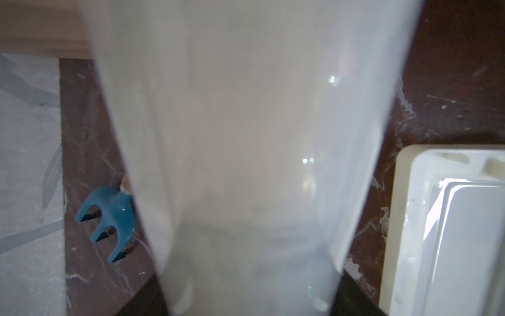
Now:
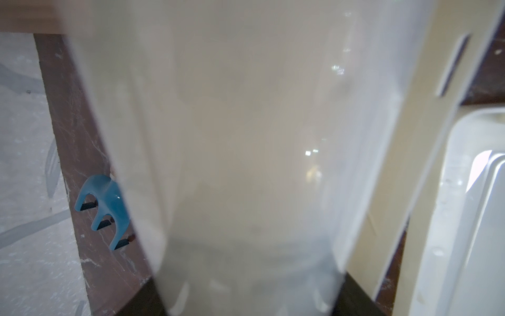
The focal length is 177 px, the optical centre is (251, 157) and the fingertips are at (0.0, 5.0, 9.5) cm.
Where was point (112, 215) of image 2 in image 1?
[116, 226]
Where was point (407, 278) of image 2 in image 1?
[387, 284]
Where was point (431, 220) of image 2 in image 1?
[402, 232]
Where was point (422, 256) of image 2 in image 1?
[397, 263]
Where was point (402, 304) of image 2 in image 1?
[385, 306]
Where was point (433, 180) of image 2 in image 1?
[402, 199]
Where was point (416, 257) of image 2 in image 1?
[393, 264]
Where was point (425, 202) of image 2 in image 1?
[397, 217]
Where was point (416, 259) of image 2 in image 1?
[393, 266]
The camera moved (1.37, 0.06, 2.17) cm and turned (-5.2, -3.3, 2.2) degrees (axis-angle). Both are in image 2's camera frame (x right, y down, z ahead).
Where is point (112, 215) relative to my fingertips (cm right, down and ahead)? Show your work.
Same point in image 1: (116, 226)
Lens distortion: small
Without the rotation = (116, 226) rotated by (5.2, 3.3, -2.2) degrees = (137, 210)
Disparity in x = 137 - 112 = 25 px
Pixels from centre = 137 - 251 = -114 px
Depth = (focal length * move right - pixels from centre * move ahead) / disparity = (177 * 1.37 - (-114) * 2.17) / 25 = (242.49 - (-247.38)) / 25 = 489.87 / 25 = 19.6 cm
Right of the camera ~ -15.4 cm
Down from the camera ~ 6.1 cm
Offset = (right, down, depth) - fingertips = (-15.4, 6.1, 19.6) - (0.0, 5.0, 9.5) = (-15.4, 1.1, 10.1) cm
Is that point where the fingertips would close? no
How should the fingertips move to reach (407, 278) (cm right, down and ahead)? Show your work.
Same point in image 1: (387, 284)
Lens distortion: small, but non-square pixels can throw off triangulation
Estimated depth ~ 10.8 cm
Right of the camera ~ 9.5 cm
Down from the camera ~ 7.0 cm
Offset = (right, down, depth) - fingertips = (9.5, 7.0, 10.8) - (0.0, 5.0, 9.5) = (9.5, 2.0, 1.3) cm
Is that point where the fingertips would close? no
